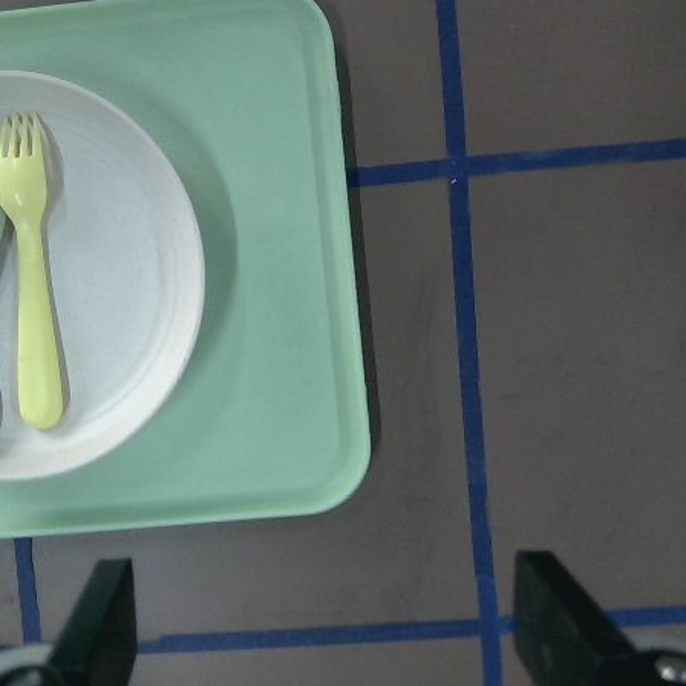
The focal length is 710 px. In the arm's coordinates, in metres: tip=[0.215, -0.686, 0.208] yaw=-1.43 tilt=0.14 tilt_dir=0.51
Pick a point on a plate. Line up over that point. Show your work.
Plate: pixel (123, 235)
Spot straight below the gripper: (316, 444)
Error right in the image ≈ -0.097 m
Error up in the image ≈ 0.111 m
Image right, in the arm's axes = (cos(yaw), sin(yaw)) = (cos(-1.43), sin(-1.43)) = (0.140, -0.990)
Image up, in the arm's axes = (-sin(yaw), cos(yaw)) = (0.990, 0.140)
Move = error right * image right + error up * image up = -0.097 * (0.140, -0.990) + 0.111 * (0.990, 0.140) = (0.096, 0.112) m
Target = tip + move = (0.215, -0.686) + (0.096, 0.112) = (0.311, -0.574) m
Length of the move = sqrt(0.096^2 + 0.112^2) = 0.148 m
Lined up to begin with (within 0.02 m)? 0.148 >= 0.02, so no
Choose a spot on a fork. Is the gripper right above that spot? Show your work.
Fork: pixel (17, 173)
Spot straight below the gripper: (316, 444)
Error right in the image ≈ -0.147 m
Error up in the image ≈ 0.141 m
Image right, in the arm's axes = (cos(yaw), sin(yaw)) = (cos(-1.43), sin(-1.43)) = (0.140, -0.990)
Image up, in the arm's axes = (-sin(yaw), cos(yaw)) = (0.990, 0.140)
Move = error right * image right + error up * image up = -0.147 * (0.140, -0.990) + 0.141 * (0.990, 0.140) = (0.119, 0.165) m
Target = tip + move = (0.215, -0.686) + (0.119, 0.165) = (0.334, -0.521) m
Length of the move = sqrt(0.119^2 + 0.165^2) = 0.203 m
Lined up (within 0.02 m)? 0.203 >= 0.02, so no
